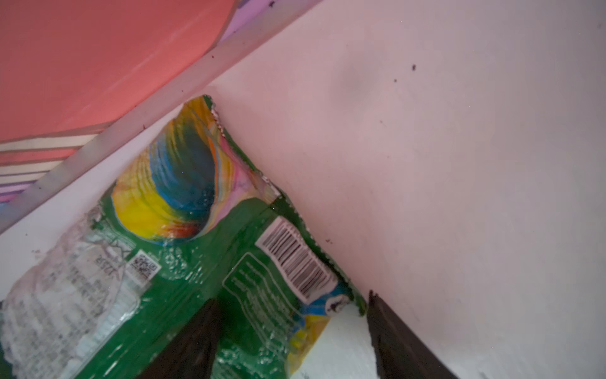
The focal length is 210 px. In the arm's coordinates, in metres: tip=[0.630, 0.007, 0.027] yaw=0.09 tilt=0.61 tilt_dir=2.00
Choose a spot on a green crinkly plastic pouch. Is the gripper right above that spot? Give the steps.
Green crinkly plastic pouch: at (196, 282)
Going straight down, the gripper lands at: (294, 310)
Offset right in the picture ≈ -0.039 m
Offset up in the picture ≈ 0.014 m
Picture right, in the arm's axes = (cos(yaw), sin(yaw)) = (cos(0.09), sin(0.09)) = (0.996, 0.090)
Picture up, in the arm's axes = (-sin(yaw), cos(yaw)) = (-0.090, 0.996)
Move = offset right * picture right + offset up * picture up = -0.039 * (0.996, 0.090) + 0.014 * (-0.090, 0.996) = (-0.040, 0.010) m
New position = tip + move = (0.630, 0.007) + (-0.040, 0.010) = (0.590, 0.017) m
Distance to move = sqrt((-0.040)^2 + 0.010^2) = 0.041 m
Lined up (within 0.02 m)? 0.041 >= 0.02, so no
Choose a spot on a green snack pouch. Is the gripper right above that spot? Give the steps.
Green snack pouch: at (203, 263)
Going straight down, the gripper lands at: (294, 310)
Offset right in the picture ≈ -0.036 m
Offset up in the picture ≈ 0.020 m
Picture right, in the arm's axes = (cos(yaw), sin(yaw)) = (cos(0.09), sin(0.09)) = (0.996, 0.090)
Picture up, in the arm's axes = (-sin(yaw), cos(yaw)) = (-0.090, 0.996)
Move = offset right * picture right + offset up * picture up = -0.036 * (0.996, 0.090) + 0.020 * (-0.090, 0.996) = (-0.038, 0.017) m
New position = tip + move = (0.630, 0.007) + (-0.038, 0.017) = (0.592, 0.024) m
Distance to move = sqrt((-0.038)^2 + 0.017^2) = 0.042 m
Lined up (within 0.02 m)? 0.042 >= 0.02, so no
